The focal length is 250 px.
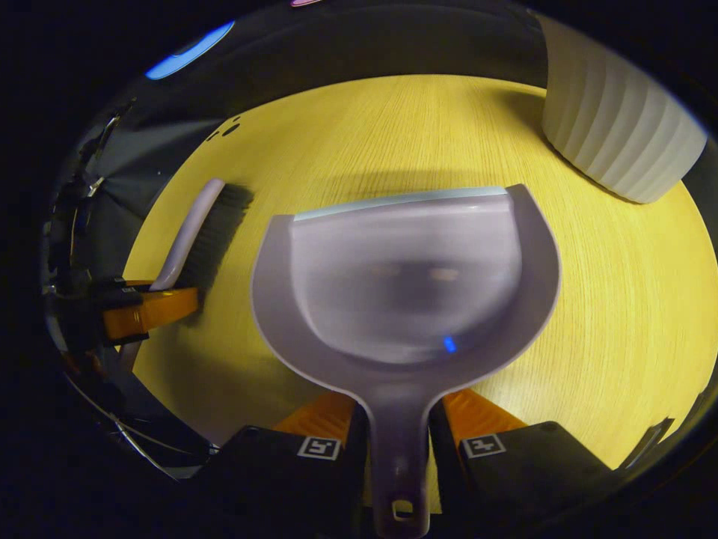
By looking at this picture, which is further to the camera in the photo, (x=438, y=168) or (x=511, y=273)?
(x=438, y=168)

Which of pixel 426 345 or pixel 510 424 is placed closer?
pixel 510 424

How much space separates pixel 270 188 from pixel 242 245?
0.286 feet

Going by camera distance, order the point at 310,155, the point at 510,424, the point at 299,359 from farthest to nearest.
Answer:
the point at 310,155
the point at 299,359
the point at 510,424

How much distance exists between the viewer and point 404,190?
212mm

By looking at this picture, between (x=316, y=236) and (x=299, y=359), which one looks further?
(x=316, y=236)

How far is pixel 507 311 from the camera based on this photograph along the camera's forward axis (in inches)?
4.97

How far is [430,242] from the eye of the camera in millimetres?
158

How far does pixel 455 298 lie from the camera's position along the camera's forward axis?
145 mm

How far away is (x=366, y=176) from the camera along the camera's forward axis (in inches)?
9.09

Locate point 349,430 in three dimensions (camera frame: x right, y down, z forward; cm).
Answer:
(-0.7, 7.4, 7.7)

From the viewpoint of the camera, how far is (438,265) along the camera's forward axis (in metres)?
0.154

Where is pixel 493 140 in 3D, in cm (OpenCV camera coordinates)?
(15.1, -17.5, 20.9)

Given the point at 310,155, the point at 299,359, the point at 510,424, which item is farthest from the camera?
the point at 310,155

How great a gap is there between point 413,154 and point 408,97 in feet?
0.555

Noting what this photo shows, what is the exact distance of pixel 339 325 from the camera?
0.159m

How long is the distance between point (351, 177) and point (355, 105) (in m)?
0.191

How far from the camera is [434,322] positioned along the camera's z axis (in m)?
0.143

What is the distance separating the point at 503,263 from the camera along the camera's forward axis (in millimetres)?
139

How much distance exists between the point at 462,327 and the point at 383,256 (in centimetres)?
7.7

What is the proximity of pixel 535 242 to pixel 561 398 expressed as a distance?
140mm

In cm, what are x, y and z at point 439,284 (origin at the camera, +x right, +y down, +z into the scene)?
(5.3, 1.1, 15.1)

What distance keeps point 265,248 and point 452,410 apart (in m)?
0.163
